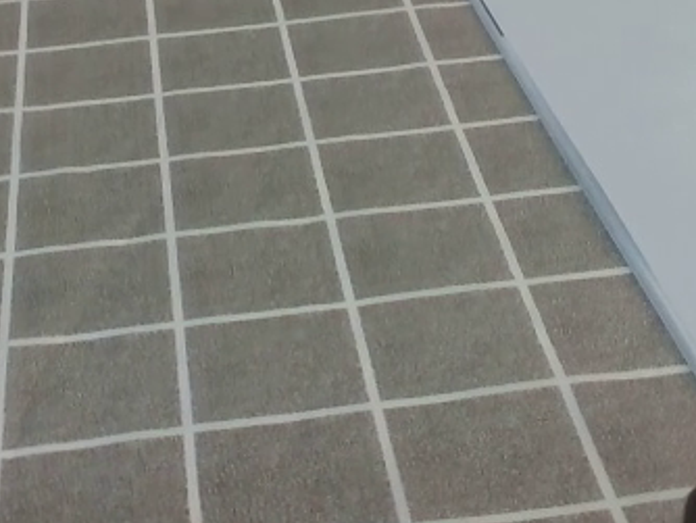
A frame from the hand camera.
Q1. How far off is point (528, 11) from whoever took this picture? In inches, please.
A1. 18.8 in

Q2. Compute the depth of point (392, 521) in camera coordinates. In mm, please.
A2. 302 mm

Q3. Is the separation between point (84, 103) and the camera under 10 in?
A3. Nope

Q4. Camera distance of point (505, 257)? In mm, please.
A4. 376 mm

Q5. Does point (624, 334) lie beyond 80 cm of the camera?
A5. Nope

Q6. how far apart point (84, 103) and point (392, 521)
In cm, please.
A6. 20.8 cm

